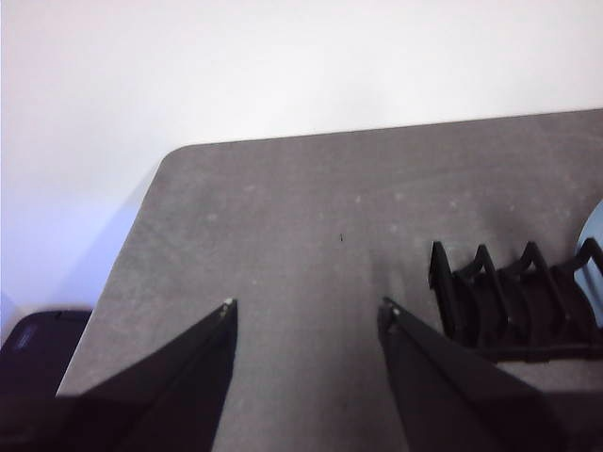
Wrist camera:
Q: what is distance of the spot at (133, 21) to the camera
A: around 71.6 cm
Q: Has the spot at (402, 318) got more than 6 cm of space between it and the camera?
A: yes
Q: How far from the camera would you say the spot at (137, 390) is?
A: around 8.0 cm
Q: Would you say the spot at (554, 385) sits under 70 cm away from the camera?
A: yes
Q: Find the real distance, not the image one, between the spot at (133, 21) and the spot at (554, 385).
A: around 79.6 cm
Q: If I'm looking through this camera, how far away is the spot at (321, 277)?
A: around 59.4 cm
